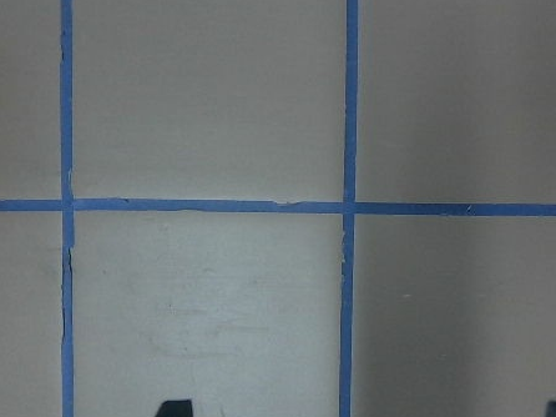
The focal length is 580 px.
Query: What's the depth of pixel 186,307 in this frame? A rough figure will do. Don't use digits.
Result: twenty inches
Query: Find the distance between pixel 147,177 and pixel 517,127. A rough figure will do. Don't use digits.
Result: twelve inches
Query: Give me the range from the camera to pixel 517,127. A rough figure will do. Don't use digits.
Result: nineteen inches
